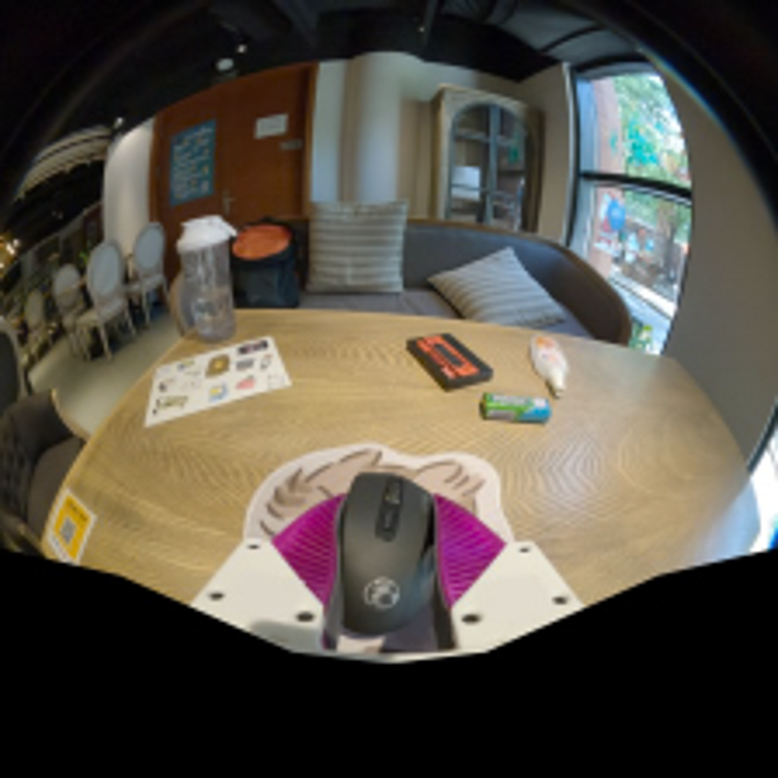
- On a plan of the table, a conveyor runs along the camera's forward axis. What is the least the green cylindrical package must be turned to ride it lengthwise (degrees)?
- Roughly 82 degrees.
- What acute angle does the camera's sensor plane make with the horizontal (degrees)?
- Roughly 53 degrees.
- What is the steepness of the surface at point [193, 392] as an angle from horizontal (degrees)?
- Roughly 0 degrees.
